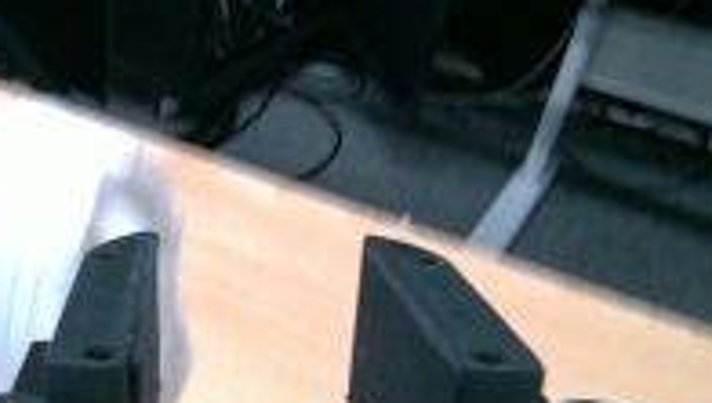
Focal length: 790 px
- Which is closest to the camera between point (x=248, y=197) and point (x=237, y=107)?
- It looks like point (x=248, y=197) is nearer.
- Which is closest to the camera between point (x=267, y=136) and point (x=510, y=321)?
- It looks like point (x=510, y=321) is nearer.
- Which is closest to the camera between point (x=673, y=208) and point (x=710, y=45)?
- It looks like point (x=710, y=45) is nearer.
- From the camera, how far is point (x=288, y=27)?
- I'd say 1.95 metres.
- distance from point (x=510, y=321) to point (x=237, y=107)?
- 1.48 metres or so.
